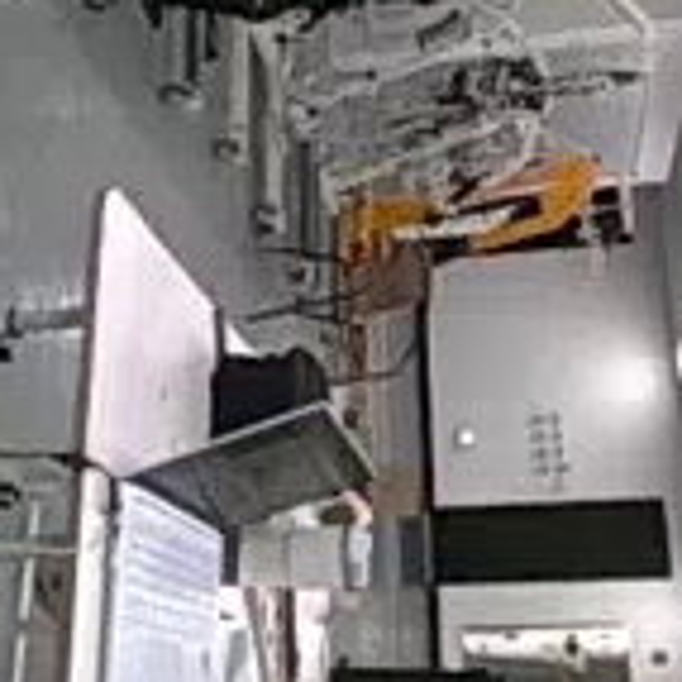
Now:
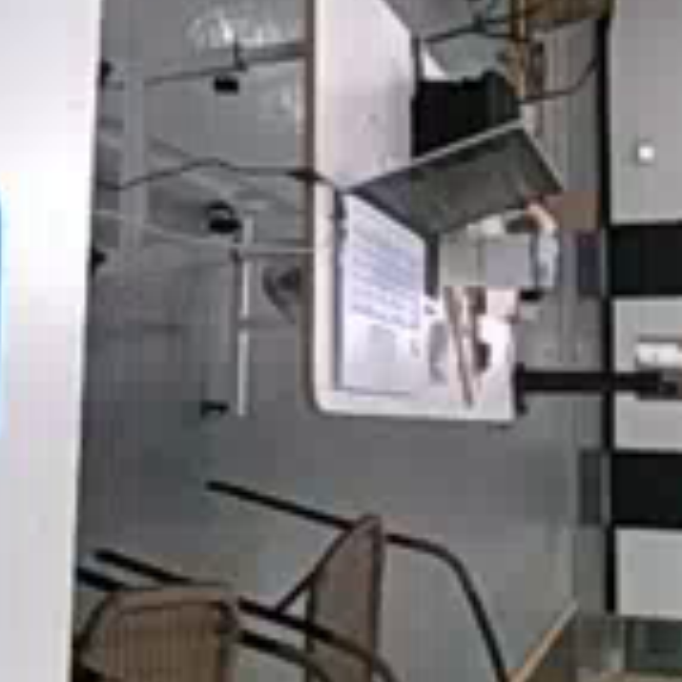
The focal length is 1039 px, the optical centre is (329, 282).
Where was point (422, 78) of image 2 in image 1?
[224, 353]
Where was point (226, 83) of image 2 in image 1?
out of view
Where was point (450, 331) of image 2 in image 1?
[251, 639]
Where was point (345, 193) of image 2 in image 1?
[123, 481]
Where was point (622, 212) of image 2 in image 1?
[445, 495]
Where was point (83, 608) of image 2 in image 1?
out of view
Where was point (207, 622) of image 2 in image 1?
out of view
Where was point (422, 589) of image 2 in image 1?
out of view
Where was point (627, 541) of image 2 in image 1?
out of view
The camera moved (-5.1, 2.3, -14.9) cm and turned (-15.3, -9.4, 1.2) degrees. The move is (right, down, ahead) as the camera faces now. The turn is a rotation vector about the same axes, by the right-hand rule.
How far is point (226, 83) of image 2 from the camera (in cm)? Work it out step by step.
Same point in image 1: out of view, so can't triangulate
Estimated depth ≈ 140.4 cm
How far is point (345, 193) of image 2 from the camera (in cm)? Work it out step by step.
Same point in image 1: (123, 481)
Lens distortion: small
With the camera's turn undone = (123, 481) rotated by (15.3, 9.4, -1.2) degrees = (300, 202)
Shift in x = 300 - 345 = -45 px
Pixels from centre = 300 - 329 = -29 px
Depth = (focal length · move right - pixels from centre · move ahead) / shift = (1039 · (-5.1) - (-29) · (-14.9)) / (-45) = (-5298.9 - 432.1) / (-45) = -5731 / (-45) = 127.4 cm
